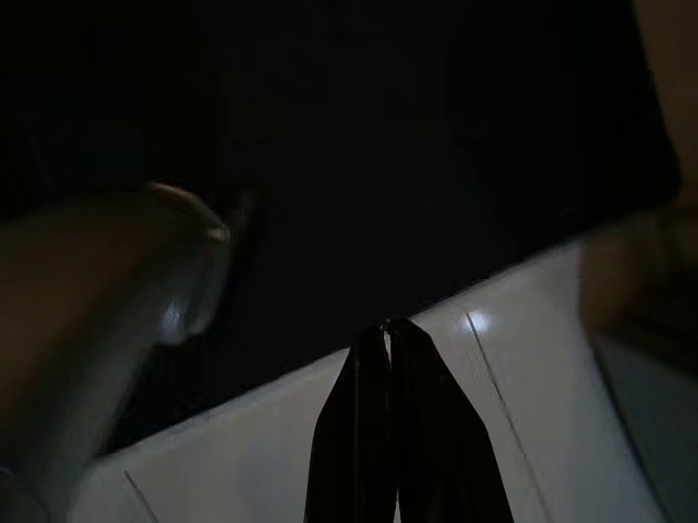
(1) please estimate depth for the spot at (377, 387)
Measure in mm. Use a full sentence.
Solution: Relative to the camera, the spot at (377, 387) sits at a depth of 79 mm.
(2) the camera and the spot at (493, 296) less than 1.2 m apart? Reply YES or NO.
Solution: YES.
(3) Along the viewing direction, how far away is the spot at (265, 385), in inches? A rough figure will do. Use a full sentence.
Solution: From the lens, the spot at (265, 385) is about 25 in away.
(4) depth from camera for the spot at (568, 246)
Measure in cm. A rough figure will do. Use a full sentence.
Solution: Looking through the camera, the spot at (568, 246) is about 67 cm away.
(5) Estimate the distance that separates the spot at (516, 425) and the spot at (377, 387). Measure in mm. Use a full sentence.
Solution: From the spot at (516, 425) to the spot at (377, 387) it is 720 mm.
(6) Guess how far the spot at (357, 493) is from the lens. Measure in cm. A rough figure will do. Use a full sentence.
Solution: The spot at (357, 493) sits 6 cm from the camera.
